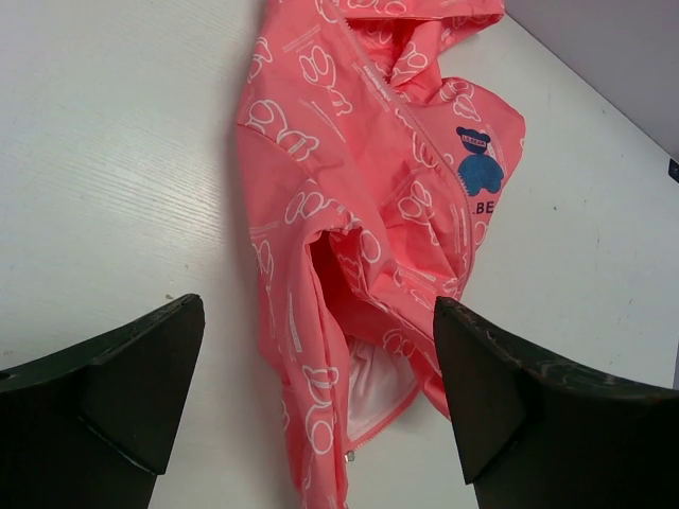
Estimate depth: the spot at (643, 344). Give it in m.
About 0.690 m from the camera.
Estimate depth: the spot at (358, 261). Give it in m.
About 0.303 m from the camera.
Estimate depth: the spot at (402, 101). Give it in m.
About 0.397 m from the camera.
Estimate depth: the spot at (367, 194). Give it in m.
About 0.323 m from the camera.
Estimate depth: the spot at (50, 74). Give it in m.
About 0.328 m from the camera.
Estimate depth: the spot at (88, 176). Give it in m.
About 0.337 m from the camera.
